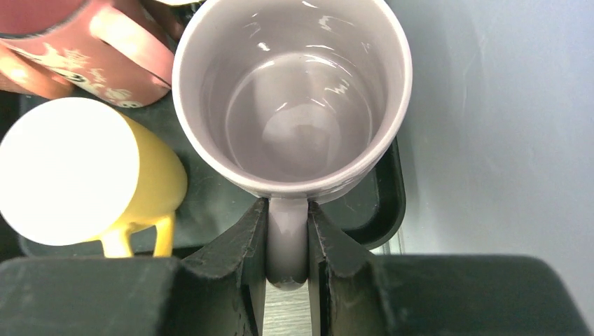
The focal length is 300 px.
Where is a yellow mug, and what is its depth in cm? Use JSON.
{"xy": [93, 178], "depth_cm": 16.3}
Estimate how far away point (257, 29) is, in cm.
13.9
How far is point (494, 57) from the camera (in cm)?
13.7
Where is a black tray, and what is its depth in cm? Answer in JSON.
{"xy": [365, 213], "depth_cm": 25.5}
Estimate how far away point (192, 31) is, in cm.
11.7
